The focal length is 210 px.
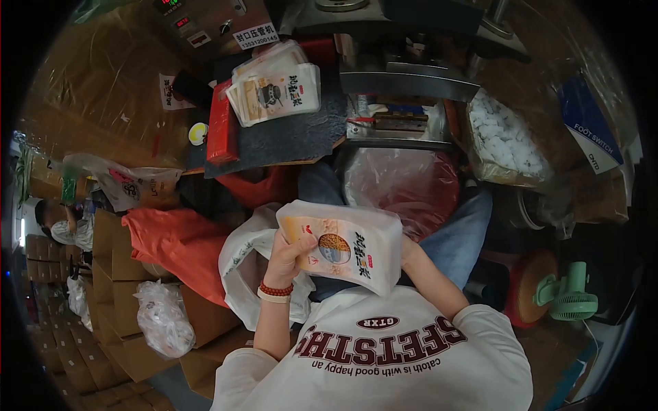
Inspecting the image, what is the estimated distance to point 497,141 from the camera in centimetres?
31.1

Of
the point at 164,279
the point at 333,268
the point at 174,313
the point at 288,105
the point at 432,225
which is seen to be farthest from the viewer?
the point at 164,279

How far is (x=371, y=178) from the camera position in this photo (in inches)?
25.85

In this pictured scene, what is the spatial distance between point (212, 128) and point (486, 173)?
1.940 ft

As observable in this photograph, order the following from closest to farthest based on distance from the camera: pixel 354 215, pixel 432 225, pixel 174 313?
pixel 354 215, pixel 432 225, pixel 174 313

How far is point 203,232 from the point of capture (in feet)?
1.892

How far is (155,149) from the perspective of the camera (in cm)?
36.0

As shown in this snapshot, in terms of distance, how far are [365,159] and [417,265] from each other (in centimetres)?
36.9

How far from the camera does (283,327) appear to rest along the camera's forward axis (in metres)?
0.356

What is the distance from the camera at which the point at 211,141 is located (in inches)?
16.03

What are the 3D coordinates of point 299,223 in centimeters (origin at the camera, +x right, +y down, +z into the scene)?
(-3.8, 1.5, 29.8)

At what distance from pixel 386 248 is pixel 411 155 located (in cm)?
57.1

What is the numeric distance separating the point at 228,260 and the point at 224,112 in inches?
13.96

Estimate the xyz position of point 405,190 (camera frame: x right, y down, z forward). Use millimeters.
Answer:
(276, -76, 708)

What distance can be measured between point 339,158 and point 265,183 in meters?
0.267

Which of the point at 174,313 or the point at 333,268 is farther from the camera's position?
the point at 174,313

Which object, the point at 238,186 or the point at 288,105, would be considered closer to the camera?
the point at 288,105

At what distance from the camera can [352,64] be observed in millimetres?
230

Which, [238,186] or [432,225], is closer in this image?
[432,225]

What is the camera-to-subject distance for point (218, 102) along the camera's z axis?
421 millimetres

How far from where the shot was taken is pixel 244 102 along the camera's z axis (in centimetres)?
41.5

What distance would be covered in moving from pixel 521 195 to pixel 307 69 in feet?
3.559

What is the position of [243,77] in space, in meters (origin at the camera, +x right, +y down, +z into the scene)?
(-0.196, -0.316, 0.391)
